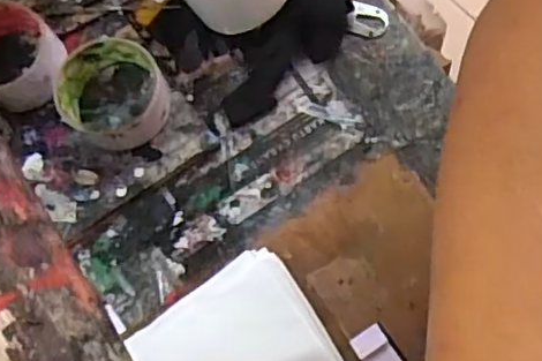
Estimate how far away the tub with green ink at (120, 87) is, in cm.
55.8
